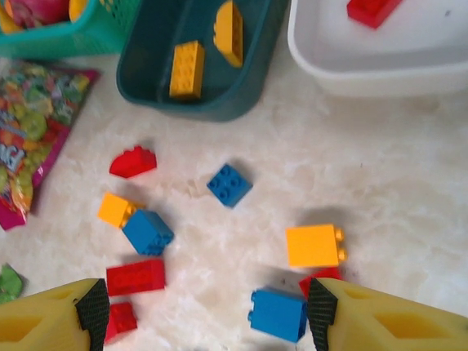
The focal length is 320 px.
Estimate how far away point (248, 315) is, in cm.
26.7
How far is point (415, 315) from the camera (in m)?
0.069
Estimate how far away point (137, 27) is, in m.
0.367
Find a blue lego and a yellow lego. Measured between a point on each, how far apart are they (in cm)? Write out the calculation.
Blue lego: pixel (278, 314), depth ≈ 25.4 cm
Yellow lego: pixel (313, 245), depth ≈ 25.4 cm
Gap in the image plane ≈ 6.2 cm
Depth gap = 25.4 − 25.4 = 0.0 cm
Straight-line distance = √(gap in the image plane² + depth gap²) = √(6.2² + 0.0²) = 6.2 cm
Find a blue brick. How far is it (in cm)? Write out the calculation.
Location: (145, 230)
Edges: (132, 215), (163, 252)
Apparent span = √((163 − 132)² + (252 − 215)²) = 48 px
Actual span ≈ 5.1 cm
Depth = focal length × actual span / apparent span = 320 × 5.1 / 48 = 34.0 cm
